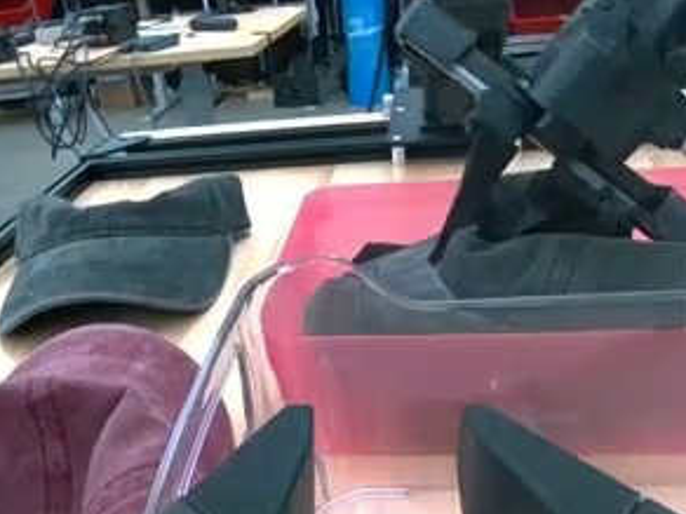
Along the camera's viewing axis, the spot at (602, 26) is 33.9 centimetres out.
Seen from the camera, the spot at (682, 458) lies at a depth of 32.4 centimetres.
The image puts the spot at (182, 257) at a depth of 51.8 centimetres.
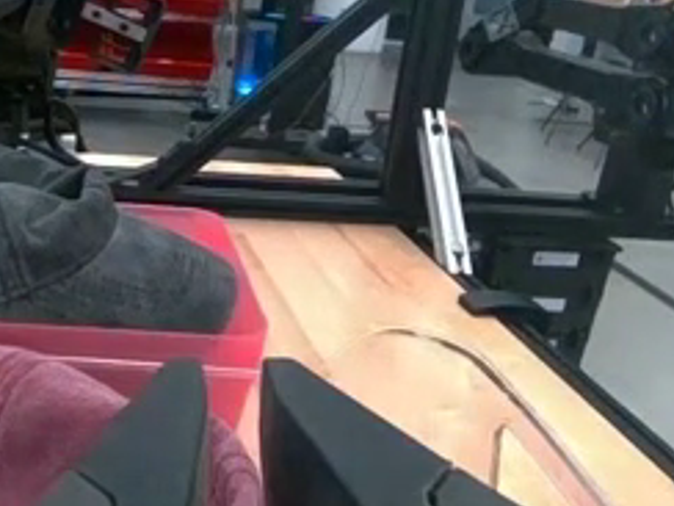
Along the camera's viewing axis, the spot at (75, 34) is 55.1 centimetres out.
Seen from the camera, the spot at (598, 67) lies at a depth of 94.3 centimetres.
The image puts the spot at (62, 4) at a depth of 52.7 centimetres.
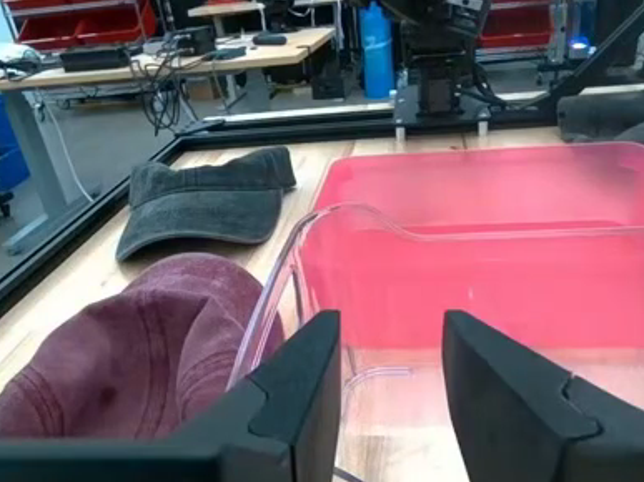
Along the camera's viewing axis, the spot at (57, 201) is 252.7 centimetres out.
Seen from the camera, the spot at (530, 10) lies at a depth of 346.2 centimetres.
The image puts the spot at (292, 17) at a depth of 310.7 centimetres.
